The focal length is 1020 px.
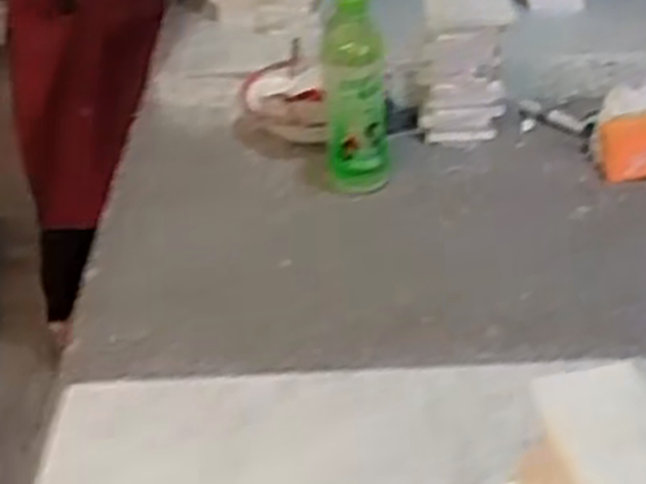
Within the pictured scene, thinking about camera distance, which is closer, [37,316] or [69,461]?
[69,461]

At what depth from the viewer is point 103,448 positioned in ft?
2.527

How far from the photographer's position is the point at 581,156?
111.9 centimetres

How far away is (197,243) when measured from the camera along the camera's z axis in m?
1.018

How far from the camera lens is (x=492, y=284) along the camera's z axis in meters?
0.945

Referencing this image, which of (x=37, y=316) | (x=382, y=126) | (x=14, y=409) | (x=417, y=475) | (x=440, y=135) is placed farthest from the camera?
(x=37, y=316)

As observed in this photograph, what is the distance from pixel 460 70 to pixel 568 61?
0.269 m

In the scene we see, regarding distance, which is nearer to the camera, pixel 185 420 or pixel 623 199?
pixel 185 420

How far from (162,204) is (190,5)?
21.39 inches

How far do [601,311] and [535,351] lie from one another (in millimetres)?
90

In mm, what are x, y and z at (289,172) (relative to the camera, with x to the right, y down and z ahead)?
(-37, -77, 1126)

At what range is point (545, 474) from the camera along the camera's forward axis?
0.639 meters

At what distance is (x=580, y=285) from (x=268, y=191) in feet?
1.131

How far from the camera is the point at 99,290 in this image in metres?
0.948

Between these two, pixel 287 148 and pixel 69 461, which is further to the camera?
pixel 287 148

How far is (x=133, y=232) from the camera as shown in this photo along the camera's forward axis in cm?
104.3

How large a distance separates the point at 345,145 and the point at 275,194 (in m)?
0.096

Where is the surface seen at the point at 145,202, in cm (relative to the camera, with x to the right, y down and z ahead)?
(-19.2, -4.3, 110.4)

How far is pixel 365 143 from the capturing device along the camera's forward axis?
1.056 metres

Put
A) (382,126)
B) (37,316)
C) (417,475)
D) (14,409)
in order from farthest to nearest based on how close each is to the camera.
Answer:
(37,316), (14,409), (382,126), (417,475)

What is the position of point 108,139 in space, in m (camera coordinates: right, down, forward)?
(-0.339, -0.162, 1.619)

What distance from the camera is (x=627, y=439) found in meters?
0.643

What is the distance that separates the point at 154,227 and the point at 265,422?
0.326m
